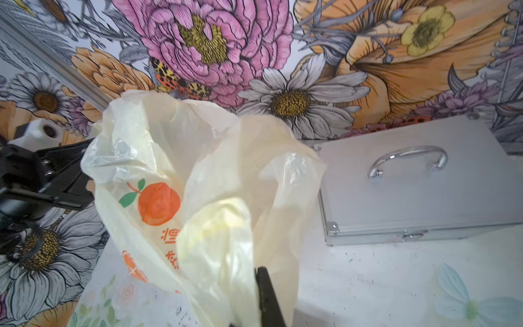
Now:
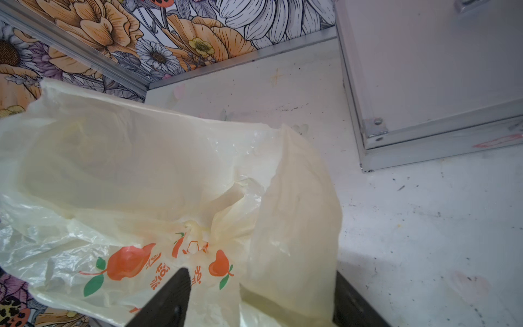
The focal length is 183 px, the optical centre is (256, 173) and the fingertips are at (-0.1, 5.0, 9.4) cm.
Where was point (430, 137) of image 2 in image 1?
[361, 235]
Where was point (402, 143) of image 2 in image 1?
[347, 236]
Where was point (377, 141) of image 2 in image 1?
[334, 234]
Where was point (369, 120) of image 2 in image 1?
[330, 223]
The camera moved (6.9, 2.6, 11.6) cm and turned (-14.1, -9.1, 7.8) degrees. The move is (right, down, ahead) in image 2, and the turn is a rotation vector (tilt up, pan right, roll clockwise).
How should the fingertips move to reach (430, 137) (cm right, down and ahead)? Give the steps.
Same point in image 1: (361, 235)
Lens distortion: small, but non-square pixels can throw off triangulation
Estimated depth: about 16.0 cm
Right of the camera: about 15.2 cm
Down from the camera: about -2.9 cm
From the fingertips = (right, down, depth) - fingertips = (15.2, -2.9, 16.0) - (-0.1, 5.0, 9.4) = (15.3, -7.9, 6.6) cm
Is that point where the fingertips would close? no
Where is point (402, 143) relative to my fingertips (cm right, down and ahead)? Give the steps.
Same point in image 1: (347, 236)
Lens distortion: small, but non-square pixels can throw off triangulation
Estimated depth: about 16.8 cm
Right of the camera: about 13.5 cm
Down from the camera: about -2.6 cm
From the fingertips = (right, down, depth) - fingertips = (13.5, -2.6, 16.8) - (-0.1, 5.0, 9.4) = (13.6, -7.6, 7.4) cm
Is that point where the fingertips would close? no
